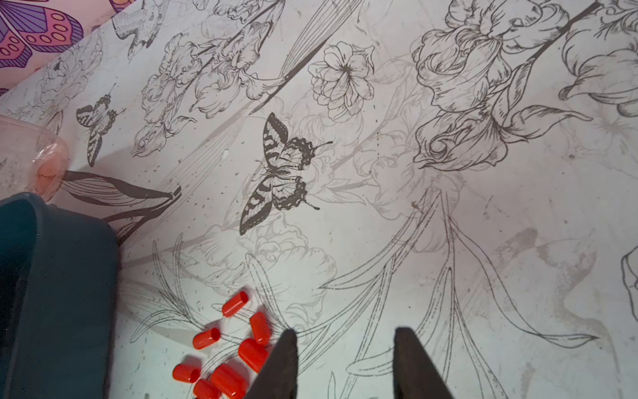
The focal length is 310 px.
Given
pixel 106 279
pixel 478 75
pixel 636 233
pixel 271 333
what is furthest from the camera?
pixel 106 279

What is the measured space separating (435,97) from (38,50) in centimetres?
60.1

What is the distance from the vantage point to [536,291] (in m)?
0.150

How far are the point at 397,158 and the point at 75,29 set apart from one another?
0.533 meters

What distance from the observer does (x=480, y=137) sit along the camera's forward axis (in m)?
0.175

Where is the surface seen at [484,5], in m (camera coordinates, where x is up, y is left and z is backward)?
(0.120, -0.111, -0.190)

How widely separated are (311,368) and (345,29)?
224 millimetres

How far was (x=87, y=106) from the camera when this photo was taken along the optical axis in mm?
392

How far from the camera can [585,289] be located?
0.462 feet

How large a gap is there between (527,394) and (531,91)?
14.5cm

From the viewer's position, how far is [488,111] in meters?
0.176

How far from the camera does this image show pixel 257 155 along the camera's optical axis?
25.2 centimetres

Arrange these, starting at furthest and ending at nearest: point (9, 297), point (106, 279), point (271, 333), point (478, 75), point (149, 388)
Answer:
point (9, 297) → point (106, 279) → point (149, 388) → point (271, 333) → point (478, 75)

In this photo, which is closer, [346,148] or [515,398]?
[515,398]

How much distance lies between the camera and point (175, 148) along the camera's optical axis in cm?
29.9

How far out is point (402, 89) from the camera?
205 mm

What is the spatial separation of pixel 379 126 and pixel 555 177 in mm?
105

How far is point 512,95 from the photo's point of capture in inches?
6.74

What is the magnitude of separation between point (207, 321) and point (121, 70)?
302mm

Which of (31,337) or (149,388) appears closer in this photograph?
(31,337)

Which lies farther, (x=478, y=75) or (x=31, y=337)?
(x=31, y=337)

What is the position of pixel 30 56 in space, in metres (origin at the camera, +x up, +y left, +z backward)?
(0.207, 0.438, -0.501)

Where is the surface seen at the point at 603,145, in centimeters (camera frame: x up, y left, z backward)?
(2.5, -14.6, -14.6)
